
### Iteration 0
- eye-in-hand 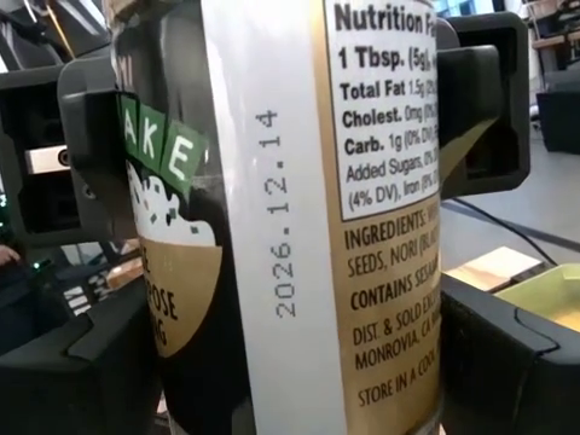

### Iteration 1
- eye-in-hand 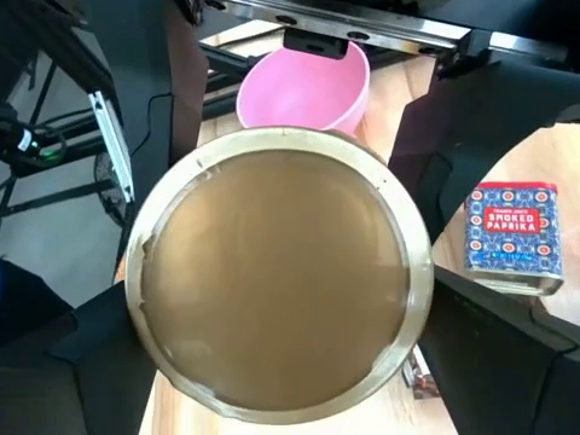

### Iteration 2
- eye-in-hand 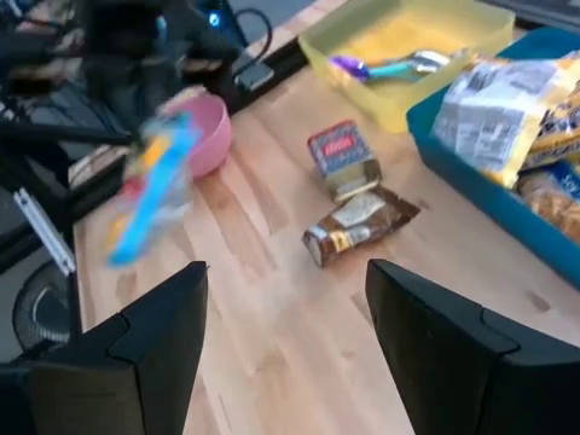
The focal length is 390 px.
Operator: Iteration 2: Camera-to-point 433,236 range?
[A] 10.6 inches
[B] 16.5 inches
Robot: [B]

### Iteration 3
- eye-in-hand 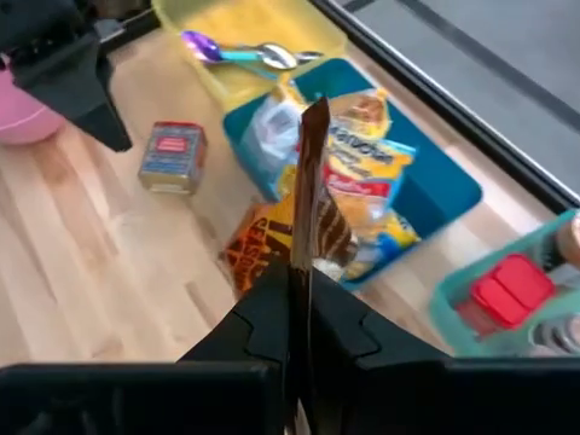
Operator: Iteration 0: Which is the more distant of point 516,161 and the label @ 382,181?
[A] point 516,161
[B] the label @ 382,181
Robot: [A]
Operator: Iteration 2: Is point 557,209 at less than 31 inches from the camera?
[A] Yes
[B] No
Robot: [A]
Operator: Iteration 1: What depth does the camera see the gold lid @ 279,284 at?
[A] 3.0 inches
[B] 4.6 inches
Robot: [A]
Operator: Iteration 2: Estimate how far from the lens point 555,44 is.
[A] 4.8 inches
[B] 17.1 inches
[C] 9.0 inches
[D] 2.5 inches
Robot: [B]
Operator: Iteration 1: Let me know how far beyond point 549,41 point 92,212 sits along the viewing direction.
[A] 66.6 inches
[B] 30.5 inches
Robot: [A]
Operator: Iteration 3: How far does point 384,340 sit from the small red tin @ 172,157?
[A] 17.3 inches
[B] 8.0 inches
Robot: [A]
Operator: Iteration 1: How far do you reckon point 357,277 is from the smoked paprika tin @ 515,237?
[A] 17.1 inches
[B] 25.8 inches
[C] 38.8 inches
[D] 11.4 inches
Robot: [D]
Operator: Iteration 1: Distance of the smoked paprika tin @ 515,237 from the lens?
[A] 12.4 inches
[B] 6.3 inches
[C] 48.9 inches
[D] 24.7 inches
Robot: [A]
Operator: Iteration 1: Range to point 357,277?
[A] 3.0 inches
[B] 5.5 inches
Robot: [A]
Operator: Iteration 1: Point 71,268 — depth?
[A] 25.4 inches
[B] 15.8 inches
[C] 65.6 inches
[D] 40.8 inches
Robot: [C]
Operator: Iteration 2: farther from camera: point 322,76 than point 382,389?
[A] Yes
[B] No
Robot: [A]
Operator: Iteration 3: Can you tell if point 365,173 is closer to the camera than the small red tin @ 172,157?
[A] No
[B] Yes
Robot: [B]
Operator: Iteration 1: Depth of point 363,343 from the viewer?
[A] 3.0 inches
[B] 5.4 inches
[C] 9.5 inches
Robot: [A]
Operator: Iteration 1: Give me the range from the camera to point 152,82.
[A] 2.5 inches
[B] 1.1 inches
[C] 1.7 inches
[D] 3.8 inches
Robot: [D]
